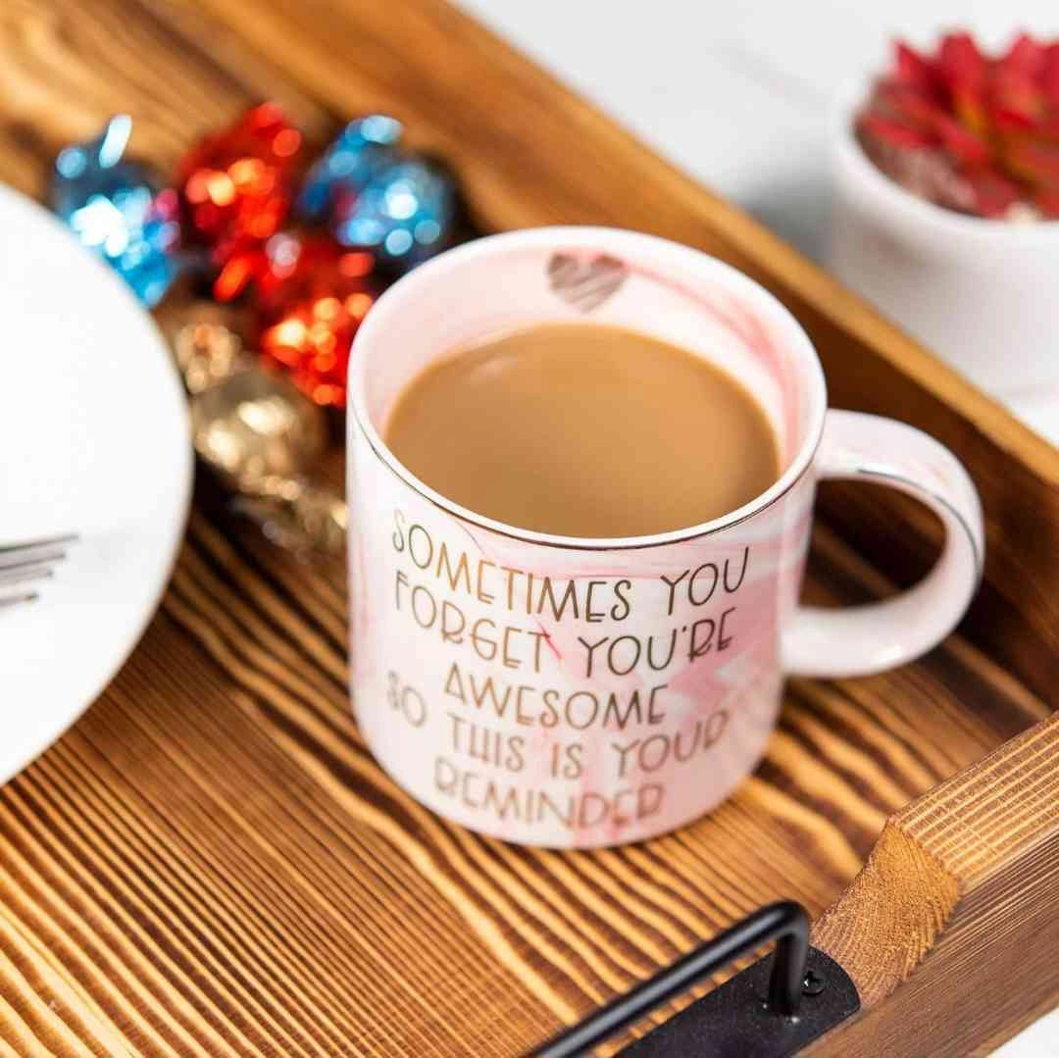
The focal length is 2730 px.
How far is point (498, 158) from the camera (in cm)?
60.0
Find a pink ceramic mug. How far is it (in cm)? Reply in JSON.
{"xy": [611, 618], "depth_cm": 46.0}
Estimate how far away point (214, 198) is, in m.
0.59
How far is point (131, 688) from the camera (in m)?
0.52
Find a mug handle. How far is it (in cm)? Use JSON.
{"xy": [918, 602], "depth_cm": 50.9}
